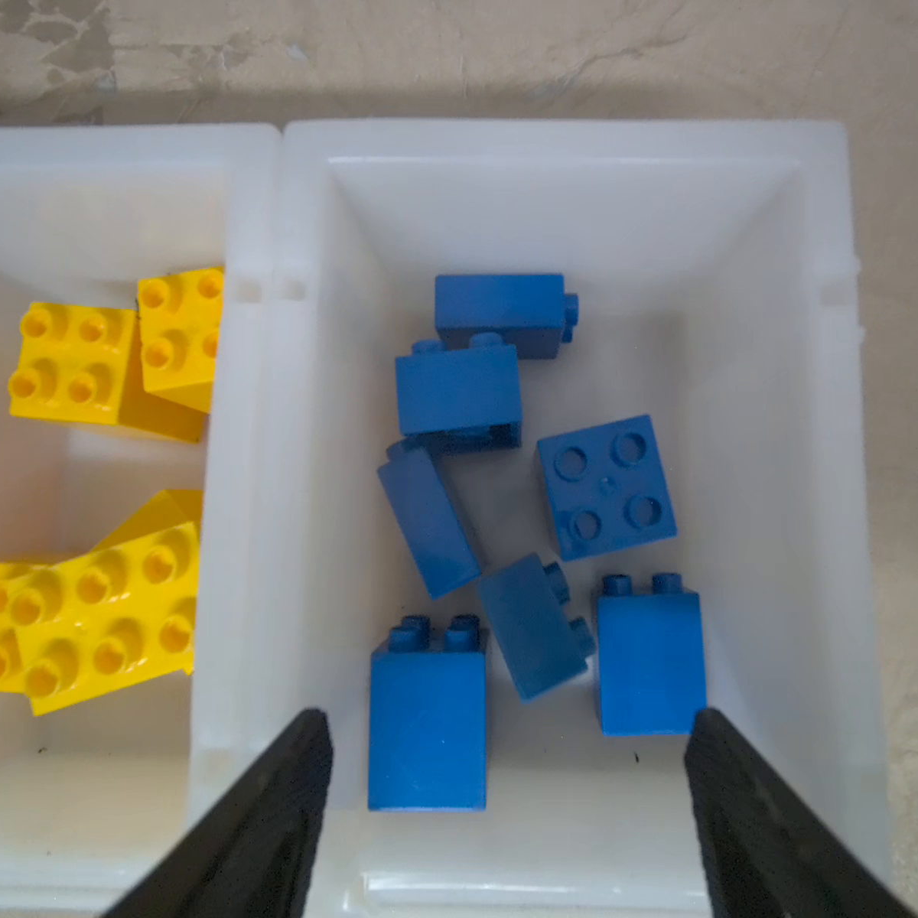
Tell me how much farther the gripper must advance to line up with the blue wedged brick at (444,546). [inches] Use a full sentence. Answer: Moving straight along its axis, the tool tip reaches the level of the blue wedged brick at (444,546) after 2.2 inches.
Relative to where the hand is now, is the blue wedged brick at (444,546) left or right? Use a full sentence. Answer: The blue wedged brick at (444,546) lies to the gripper's left.
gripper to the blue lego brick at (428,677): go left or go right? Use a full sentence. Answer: With respect to the fingers, the blue lego brick at (428,677) is located on the left.
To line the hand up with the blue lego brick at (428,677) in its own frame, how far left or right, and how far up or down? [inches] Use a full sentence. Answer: The sideways and vertical offset from the gripper's axis to the blue lego brick at (428,677) is 0.8 inches to the left and 1.1 inches down.
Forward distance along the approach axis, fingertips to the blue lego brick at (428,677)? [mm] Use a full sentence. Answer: The forward offset of the blue lego brick at (428,677) from the gripper's fingertips along the gripper's axis is 39 millimetres.
